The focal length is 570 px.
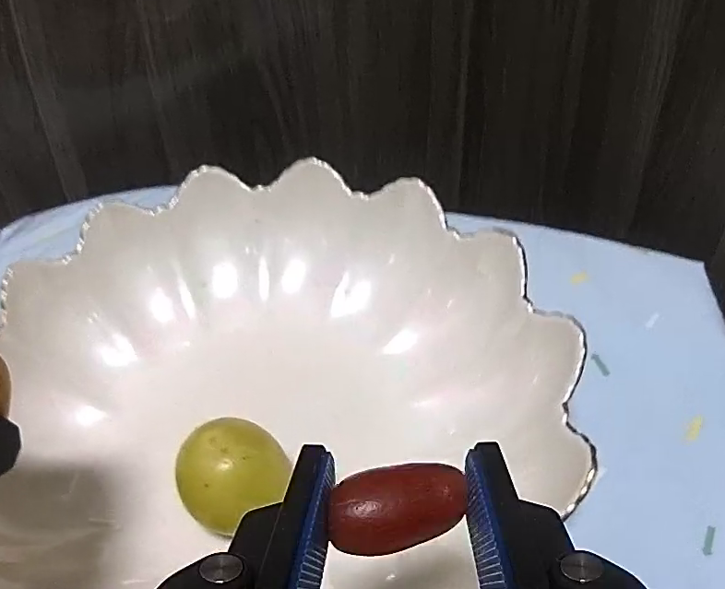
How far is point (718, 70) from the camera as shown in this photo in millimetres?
300

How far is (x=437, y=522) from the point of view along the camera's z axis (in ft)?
0.35

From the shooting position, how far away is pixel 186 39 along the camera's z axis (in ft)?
1.49

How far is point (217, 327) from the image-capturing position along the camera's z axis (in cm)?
31.0

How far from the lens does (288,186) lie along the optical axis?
0.32 m

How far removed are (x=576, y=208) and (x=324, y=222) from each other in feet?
0.94

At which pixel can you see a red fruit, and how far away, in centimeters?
(398, 508), 10.5 centimeters

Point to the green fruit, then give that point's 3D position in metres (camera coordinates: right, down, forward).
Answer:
(231, 471), at (-0.050, 0.066, 0.205)

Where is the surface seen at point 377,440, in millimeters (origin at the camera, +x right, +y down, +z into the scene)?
(7, 68, 260)

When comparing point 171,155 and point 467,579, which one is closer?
point 467,579

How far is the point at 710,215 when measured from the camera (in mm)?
348

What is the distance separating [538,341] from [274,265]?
0.15 meters

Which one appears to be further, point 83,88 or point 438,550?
point 83,88

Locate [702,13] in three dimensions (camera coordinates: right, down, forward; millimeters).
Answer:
(220, -188, 292)

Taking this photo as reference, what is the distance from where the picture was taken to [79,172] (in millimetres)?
486

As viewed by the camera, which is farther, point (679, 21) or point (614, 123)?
point (614, 123)

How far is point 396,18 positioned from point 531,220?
249 millimetres

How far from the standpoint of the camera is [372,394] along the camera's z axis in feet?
0.92

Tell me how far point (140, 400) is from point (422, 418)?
14.5cm
